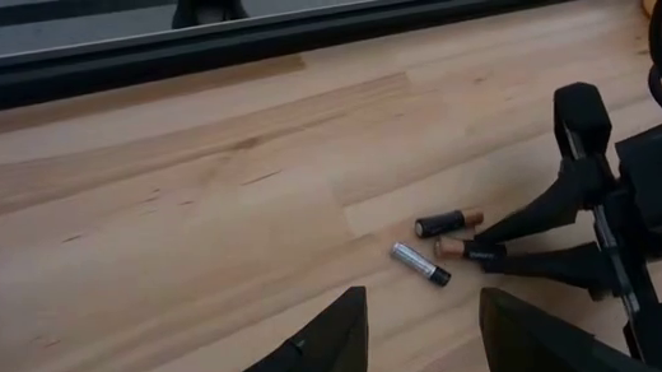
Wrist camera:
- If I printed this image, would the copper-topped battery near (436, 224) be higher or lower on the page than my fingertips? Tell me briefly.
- The copper-topped battery near (436, 224) is higher in the image.
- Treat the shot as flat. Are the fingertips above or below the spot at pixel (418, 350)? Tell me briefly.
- In the shot, the fingertips are above the spot at pixel (418, 350).
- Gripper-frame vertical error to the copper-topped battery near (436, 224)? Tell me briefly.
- Go 35 mm down.
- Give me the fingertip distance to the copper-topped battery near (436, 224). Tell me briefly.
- Estimated at 174 mm.
